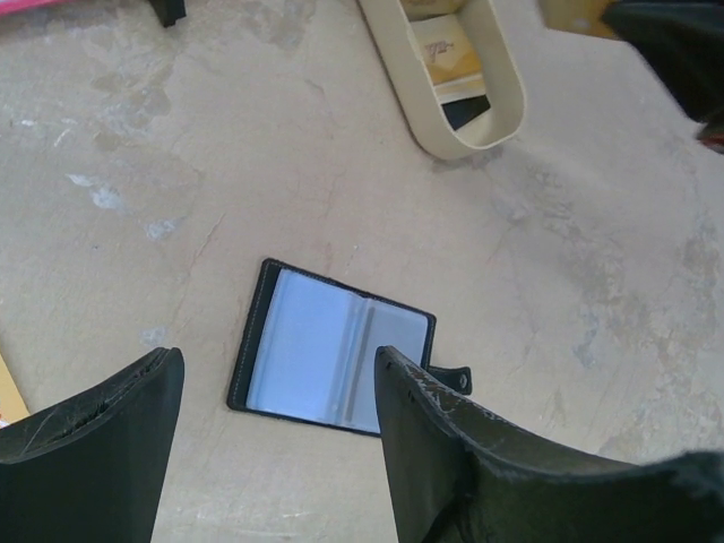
Is the gripper positioned right of where the tan tray at <449, 144> is? True or false? false
Is a 10 centimeters forward movement of the gripper going to overshoot the tan tray at <449, 144> with the fingertips? True or false? false
